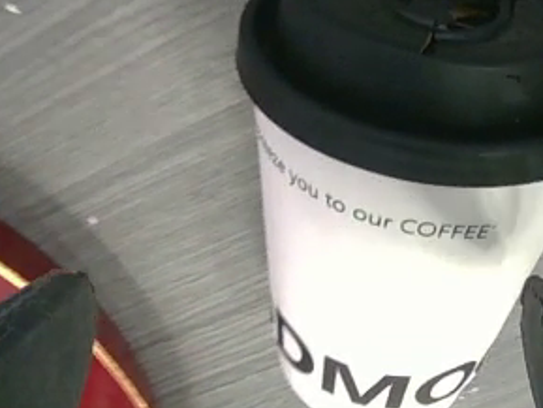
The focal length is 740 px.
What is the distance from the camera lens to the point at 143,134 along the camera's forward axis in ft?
0.763

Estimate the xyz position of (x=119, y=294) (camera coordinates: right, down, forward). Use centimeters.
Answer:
(-5.4, 3.2, 26.8)

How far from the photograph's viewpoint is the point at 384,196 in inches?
5.59

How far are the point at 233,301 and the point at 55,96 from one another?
0.094m

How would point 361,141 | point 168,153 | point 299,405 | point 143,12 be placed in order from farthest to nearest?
point 299,405 > point 168,153 > point 143,12 > point 361,141

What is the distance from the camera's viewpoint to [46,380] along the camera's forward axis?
0.411 ft

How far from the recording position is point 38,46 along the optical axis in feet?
0.718

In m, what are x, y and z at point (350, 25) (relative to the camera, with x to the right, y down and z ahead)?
(0.015, -0.034, 0.139)

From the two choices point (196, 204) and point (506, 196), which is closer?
point (506, 196)

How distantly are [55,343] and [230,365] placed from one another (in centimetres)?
16.2

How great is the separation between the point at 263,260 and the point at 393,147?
0.420 ft

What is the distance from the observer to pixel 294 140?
14.7 cm

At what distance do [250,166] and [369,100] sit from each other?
10.2cm

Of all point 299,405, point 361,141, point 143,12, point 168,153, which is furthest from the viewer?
point 299,405

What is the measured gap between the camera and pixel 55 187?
0.245 meters

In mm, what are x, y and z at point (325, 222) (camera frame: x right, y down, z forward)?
(12, 4, 155)

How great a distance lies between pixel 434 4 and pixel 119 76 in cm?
10.6

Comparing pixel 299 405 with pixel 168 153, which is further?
pixel 299 405

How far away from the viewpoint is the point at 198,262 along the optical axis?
258 mm

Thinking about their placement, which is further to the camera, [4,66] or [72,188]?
[72,188]

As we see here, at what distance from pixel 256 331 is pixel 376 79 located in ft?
0.516

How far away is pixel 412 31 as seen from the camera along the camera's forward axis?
0.139 m

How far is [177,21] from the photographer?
0.212 metres
